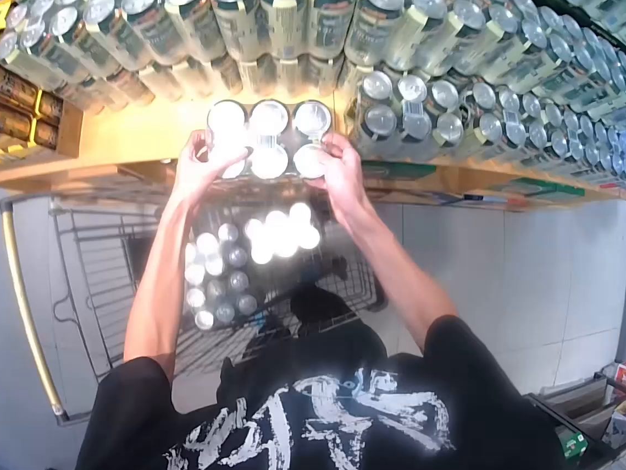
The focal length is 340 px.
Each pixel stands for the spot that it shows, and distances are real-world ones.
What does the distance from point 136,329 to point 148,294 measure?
4.9cm

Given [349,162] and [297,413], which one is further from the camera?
[349,162]

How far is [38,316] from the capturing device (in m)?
1.255

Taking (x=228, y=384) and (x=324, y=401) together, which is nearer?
(x=324, y=401)

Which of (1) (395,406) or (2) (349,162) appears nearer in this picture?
(1) (395,406)

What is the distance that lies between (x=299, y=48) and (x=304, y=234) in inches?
18.51

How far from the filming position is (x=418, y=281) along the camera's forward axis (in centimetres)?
43.6

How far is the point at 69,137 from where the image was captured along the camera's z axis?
58.1 centimetres

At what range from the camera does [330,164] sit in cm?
45.6

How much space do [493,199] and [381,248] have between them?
3.243 ft

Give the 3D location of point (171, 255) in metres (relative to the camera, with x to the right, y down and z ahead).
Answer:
(-0.191, 0.027, 0.426)

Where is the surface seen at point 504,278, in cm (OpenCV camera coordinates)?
(104.8, 21.2, 160.7)

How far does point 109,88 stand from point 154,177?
0.307 meters

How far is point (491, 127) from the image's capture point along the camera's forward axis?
55.1 centimetres

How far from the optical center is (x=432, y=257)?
1.650 m

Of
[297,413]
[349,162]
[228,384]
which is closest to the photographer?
[297,413]

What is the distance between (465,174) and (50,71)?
44.28 inches

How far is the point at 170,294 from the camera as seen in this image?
0.414 m

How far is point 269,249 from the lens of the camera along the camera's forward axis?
861 millimetres

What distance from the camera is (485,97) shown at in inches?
21.56

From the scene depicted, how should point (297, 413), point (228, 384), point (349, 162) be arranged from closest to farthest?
point (297, 413)
point (349, 162)
point (228, 384)

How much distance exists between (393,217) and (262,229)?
0.758 m

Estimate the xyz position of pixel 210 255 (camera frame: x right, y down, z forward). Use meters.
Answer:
(-0.266, 0.052, 0.847)
